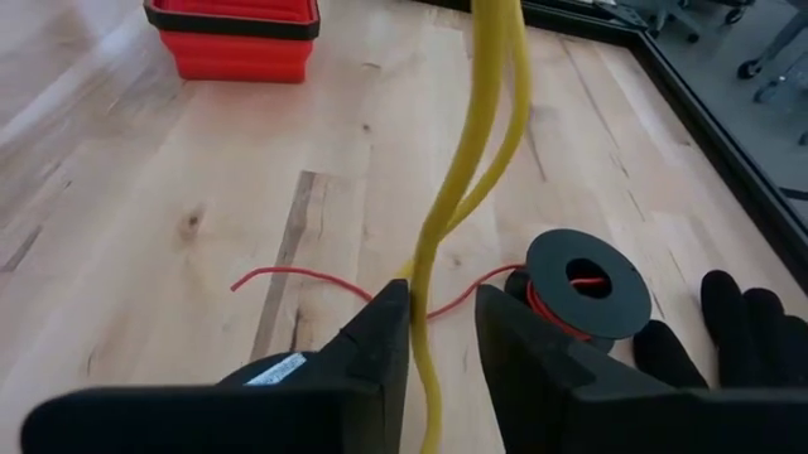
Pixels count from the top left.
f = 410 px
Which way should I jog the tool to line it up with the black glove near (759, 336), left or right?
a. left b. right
b. right

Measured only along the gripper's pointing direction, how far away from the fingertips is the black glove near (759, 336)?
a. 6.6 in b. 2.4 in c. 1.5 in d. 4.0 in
d. 4.0 in

